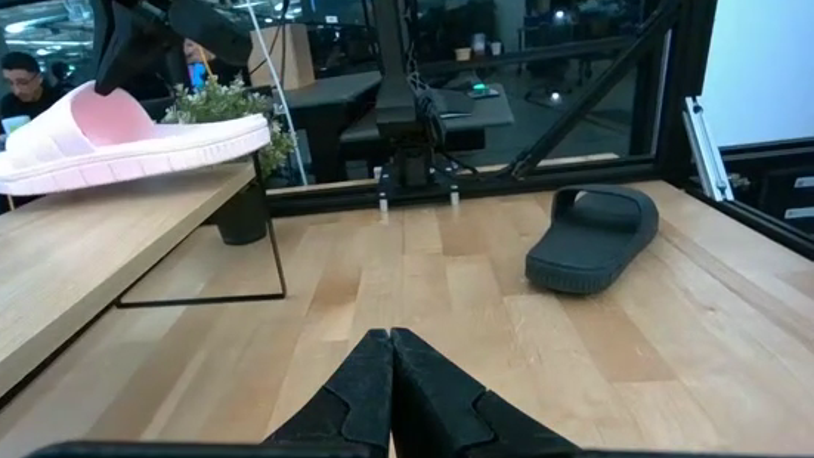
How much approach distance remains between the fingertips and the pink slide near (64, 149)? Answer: 29.4 cm.
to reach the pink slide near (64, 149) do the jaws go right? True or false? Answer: False.
